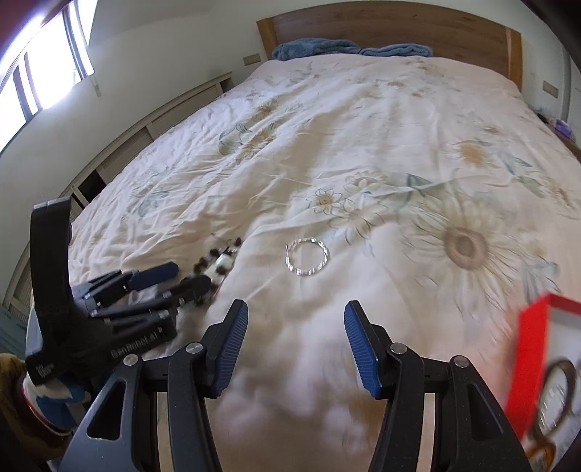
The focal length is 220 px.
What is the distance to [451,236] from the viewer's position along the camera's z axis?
17.1 centimetres

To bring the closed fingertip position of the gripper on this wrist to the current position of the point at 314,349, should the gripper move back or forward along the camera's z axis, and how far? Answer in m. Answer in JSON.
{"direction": "forward", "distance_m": 0.024}

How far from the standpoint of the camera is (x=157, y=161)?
1.706 feet

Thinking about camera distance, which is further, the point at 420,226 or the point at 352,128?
the point at 352,128

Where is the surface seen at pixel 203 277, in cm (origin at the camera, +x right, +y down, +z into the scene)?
(-8.0, 2.6, 18.2)

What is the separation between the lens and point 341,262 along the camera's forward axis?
0.191m

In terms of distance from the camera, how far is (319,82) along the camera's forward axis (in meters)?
0.635

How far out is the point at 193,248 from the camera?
9.22 inches

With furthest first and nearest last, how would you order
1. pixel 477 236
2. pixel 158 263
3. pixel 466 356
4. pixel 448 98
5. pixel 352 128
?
1. pixel 448 98
2. pixel 352 128
3. pixel 158 263
4. pixel 477 236
5. pixel 466 356

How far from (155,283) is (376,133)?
37.0cm

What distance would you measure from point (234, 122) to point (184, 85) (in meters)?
1.380

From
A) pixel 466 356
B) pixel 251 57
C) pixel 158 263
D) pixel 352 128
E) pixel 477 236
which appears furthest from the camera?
pixel 251 57

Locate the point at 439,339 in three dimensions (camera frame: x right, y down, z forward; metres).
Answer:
(0.104, 0.066, 0.127)

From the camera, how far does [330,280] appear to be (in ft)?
0.609

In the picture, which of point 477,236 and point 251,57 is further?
point 251,57

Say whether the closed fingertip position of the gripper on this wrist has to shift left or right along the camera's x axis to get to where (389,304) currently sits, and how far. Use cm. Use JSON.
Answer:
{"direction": "right", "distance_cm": 6.7}

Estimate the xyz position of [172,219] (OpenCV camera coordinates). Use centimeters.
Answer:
(-17.4, -3.9, 27.9)

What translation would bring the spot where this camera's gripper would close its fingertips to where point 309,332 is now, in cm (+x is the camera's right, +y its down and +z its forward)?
(0.9, 2.9, 3.4)

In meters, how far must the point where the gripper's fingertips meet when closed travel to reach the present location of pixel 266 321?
0.059

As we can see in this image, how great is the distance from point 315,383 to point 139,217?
347 mm

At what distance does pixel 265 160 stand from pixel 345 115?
0.209 meters

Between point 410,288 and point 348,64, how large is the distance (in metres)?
1.089

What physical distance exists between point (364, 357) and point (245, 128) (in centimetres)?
49.1

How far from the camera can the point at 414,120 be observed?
0.329 meters

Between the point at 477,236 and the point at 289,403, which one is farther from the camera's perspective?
the point at 477,236

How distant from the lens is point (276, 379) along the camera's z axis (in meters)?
0.146

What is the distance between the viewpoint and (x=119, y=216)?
1.190 ft
